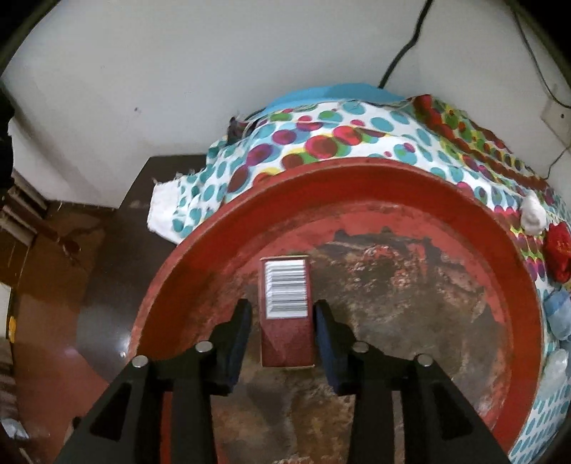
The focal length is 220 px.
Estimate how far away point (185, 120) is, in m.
0.34
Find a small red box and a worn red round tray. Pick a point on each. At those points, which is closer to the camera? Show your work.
Small red box: pixel (286, 324), depth ≈ 11.0 cm
Worn red round tray: pixel (413, 263), depth ≈ 14.6 cm
Depths: 11.0 < 14.6
Closer to the camera: small red box
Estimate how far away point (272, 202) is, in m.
0.15
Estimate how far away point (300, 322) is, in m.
0.11
